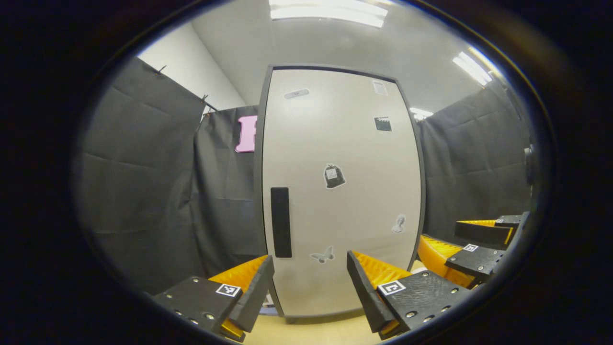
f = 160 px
Prompt: Depth to pixel (186, 218), please. Write numbers in words.
Response: seven hundred eighty-four millimetres

Prompt: How far does the cabinet door at (342, 191) lie from the point of view of this shot? Write numbers in words.
Response: three hundred one millimetres

Prompt: Does the gap between the lens and the dark vertical handle at (281, 222) exceed 700 millimetres? Reply YES or NO.
Response: NO

Prompt: How far are the dark vertical handle at (281, 222) and the cabinet door at (342, 191) from each other? Write numbers in words.
Response: one hundred forty-one millimetres

Prompt: Farther one, pixel (294, 86) or pixel (229, 71)?
Response: pixel (229, 71)

Prompt: Depth estimate for pixel (328, 130), please. Write numbers in words.
Response: three hundred fifteen millimetres

Prompt: Along the viewing direction, how far away is pixel (395, 139)? Write numbers in words.
Response: three hundred seventeen millimetres

Prompt: So how far away from us is pixel (276, 168) in this picture? Write numbers in words.
Response: three hundred three millimetres

